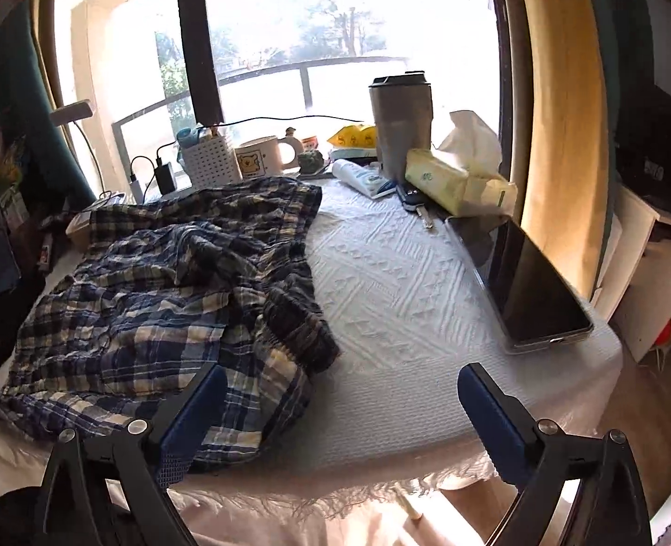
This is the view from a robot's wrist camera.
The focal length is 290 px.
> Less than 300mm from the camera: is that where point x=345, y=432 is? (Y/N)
Y
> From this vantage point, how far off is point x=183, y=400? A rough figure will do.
Point x=183, y=400 sits about 78mm away.
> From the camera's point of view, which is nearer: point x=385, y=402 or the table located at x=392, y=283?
Should be point x=385, y=402.
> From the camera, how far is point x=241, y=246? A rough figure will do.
Its depth is about 246mm.
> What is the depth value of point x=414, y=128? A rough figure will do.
The camera is 335mm from point x=414, y=128.
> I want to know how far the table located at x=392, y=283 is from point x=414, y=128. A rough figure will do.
Roughly 231mm in a straight line.
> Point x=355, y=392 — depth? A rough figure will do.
Somewhere near 159mm.
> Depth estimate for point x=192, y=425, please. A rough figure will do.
The depth is 75mm.
